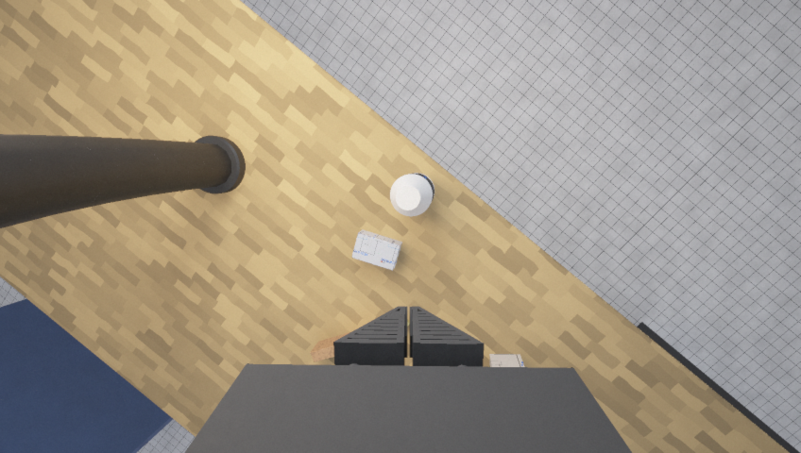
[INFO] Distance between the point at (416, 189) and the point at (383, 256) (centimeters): 14.9
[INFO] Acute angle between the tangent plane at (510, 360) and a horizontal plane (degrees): 90
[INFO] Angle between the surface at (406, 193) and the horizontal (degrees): 0
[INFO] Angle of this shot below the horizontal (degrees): 78
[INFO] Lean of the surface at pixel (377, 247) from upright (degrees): 90
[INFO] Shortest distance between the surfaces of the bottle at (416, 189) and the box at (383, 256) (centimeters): 5.4
